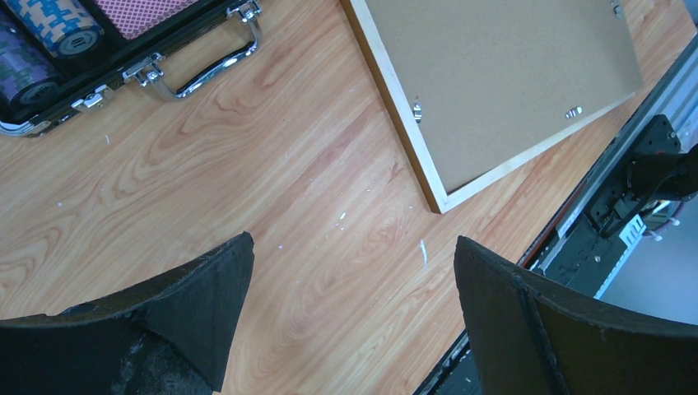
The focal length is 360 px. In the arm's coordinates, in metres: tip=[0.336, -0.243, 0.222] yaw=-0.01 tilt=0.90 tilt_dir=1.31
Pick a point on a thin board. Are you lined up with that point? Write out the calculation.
Thin board: at (500, 63)
Spot straight below the gripper: (287, 211)
Offset right in the image ≈ 0.242 m
Offset up in the image ≈ 0.170 m
Image right, in the arm's axes = (cos(yaw), sin(yaw)) = (cos(-0.01), sin(-0.01)) = (1.000, -0.010)
Image up, in the arm's axes = (-sin(yaw), cos(yaw)) = (0.010, 1.000)
Move = offset right × image right + offset up × image up = 0.242 × (1.000, -0.010) + 0.170 × (0.010, 1.000) = (0.244, 0.168) m
Goal = tip + move = (0.336, -0.243) + (0.244, 0.168) = (0.580, -0.075) m
Distance to move = √(0.244² + 0.168²) = 0.296 m
Lined up (within 0.02 m)? 0.296 ≥ 0.02, so no
